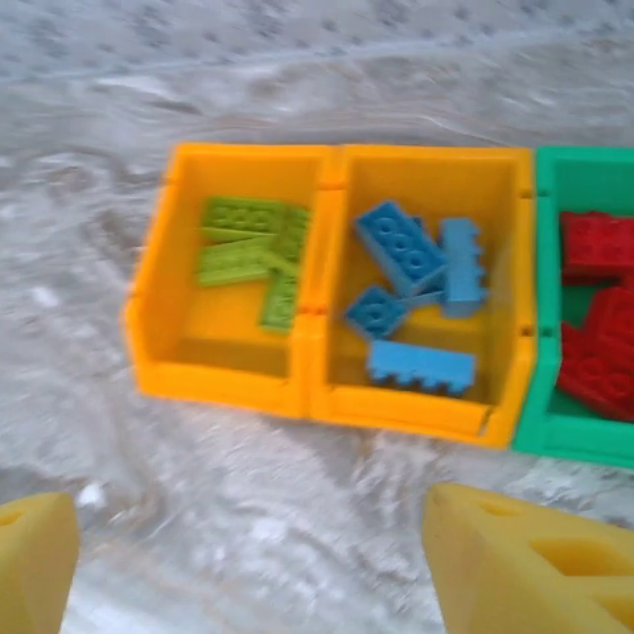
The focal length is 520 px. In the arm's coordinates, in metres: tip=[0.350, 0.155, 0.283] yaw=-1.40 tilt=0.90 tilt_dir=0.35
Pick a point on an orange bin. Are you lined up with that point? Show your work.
Orange bin: at (414, 411)
Where the gripper would land if it went straight down: (342, 543)
Gap right in the image ≈ 0.052 m
Gap up in the image ≈ 0.070 m
Image right, in the arm's axes = (cos(yaw), sin(yaw)) = (cos(-1.40), sin(-1.40)) = (0.170, -0.985)
Image up, in the arm's axes = (-sin(yaw), cos(yaw)) = (0.985, 0.170)
Move = gap right · image right + gap up · image up = 0.052 · (0.170, -0.985) + 0.070 · (0.985, 0.170) = (0.078, -0.039) m
Target = tip + move = (0.350, 0.155) + (0.078, -0.039) = (0.428, 0.116) m
Distance to move = √(0.078² + (-0.039)²) = 0.087 m
Lined up (within 0.02 m)? 0.087 ≥ 0.02, so no
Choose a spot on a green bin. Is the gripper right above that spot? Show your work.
Green bin: at (572, 437)
Where the gripper would land if it went straight down: (342, 543)
Gap right in the image ≈ 0.134 m
Gap up in the image ≈ 0.049 m
Image right, in the arm's axes = (cos(yaw), sin(yaw)) = (cos(-1.40), sin(-1.40)) = (0.170, -0.985)
Image up, in the arm's axes = (-sin(yaw), cos(yaw)) = (0.985, 0.170)
Move = gap right · image right + gap up · image up = 0.134 · (0.170, -0.985) + 0.049 · (0.985, 0.170) = (0.071, -0.124) m
Target = tip + move = (0.350, 0.155) + (0.071, -0.124) = (0.421, 0.031) m
Distance to move = √(0.071² + (-0.124)²) = 0.143 m
Lined up (within 0.02 m)? 0.143 ≥ 0.02, so no
